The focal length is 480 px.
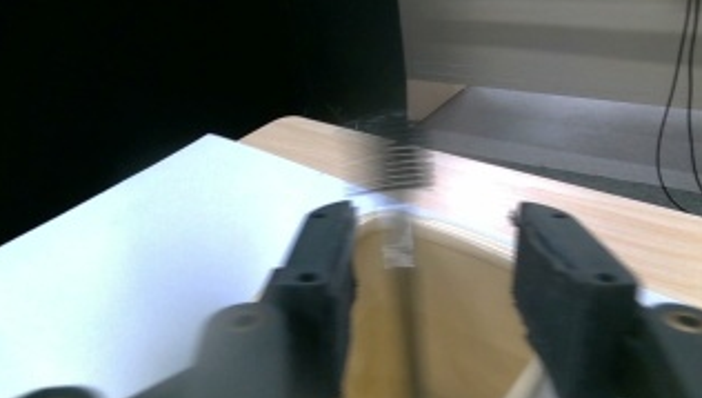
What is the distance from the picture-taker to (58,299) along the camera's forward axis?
1.172 feet

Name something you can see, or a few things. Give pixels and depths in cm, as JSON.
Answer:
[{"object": "brush", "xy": [400, 243], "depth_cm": 15.5}, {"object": "cup", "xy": [445, 387], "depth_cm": 19.0}]

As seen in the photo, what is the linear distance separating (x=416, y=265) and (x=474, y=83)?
1.491 metres

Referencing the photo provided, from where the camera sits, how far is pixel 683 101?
3.749ft

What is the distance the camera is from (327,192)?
15.48 inches

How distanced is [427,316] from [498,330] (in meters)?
0.031

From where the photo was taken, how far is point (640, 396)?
0.208 feet

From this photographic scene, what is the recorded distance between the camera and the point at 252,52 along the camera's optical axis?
129.5 centimetres

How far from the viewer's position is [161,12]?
109.2 centimetres

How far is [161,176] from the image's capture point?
1.606 feet

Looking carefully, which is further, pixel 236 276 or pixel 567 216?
pixel 236 276

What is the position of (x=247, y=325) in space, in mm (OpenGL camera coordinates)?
(-14, -18, -69)

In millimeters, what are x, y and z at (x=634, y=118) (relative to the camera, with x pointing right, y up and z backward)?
(920, 261, -1494)

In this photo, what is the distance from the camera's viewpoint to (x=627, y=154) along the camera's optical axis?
139.0 cm

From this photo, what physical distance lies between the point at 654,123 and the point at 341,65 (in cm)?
98.0

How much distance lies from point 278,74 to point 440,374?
128.5cm

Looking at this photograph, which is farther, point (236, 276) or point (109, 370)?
point (236, 276)

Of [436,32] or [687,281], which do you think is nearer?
[687,281]
